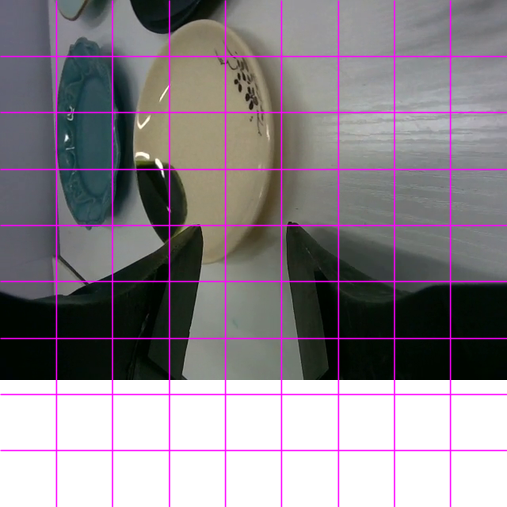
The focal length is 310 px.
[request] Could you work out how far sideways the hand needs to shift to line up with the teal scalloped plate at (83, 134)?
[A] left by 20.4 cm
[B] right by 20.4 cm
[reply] A
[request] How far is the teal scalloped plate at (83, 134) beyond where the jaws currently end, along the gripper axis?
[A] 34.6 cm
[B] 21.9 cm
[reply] B
